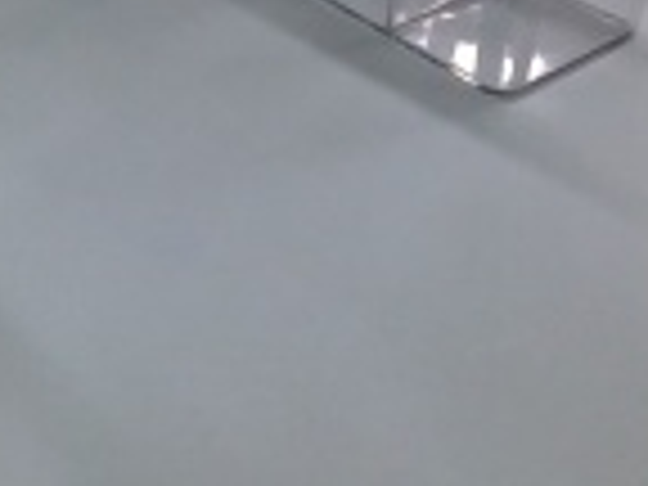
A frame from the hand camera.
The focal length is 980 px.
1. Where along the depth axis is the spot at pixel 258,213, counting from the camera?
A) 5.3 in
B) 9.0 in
B)
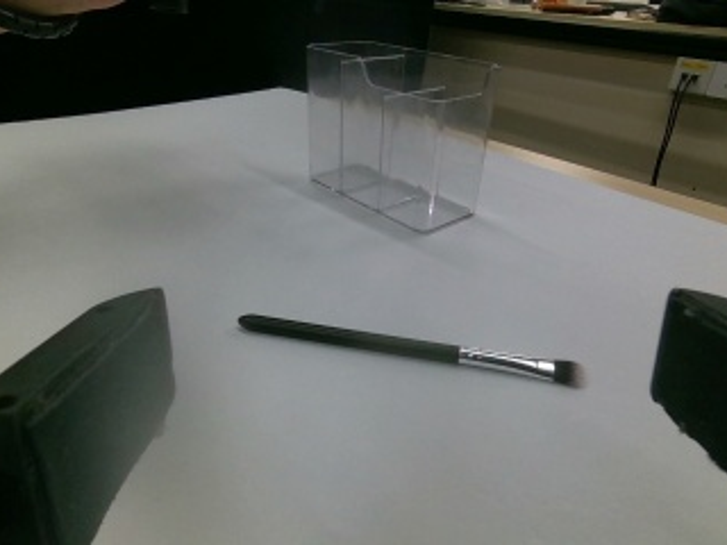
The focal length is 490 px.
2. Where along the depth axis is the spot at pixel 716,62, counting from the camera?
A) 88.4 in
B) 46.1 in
B)
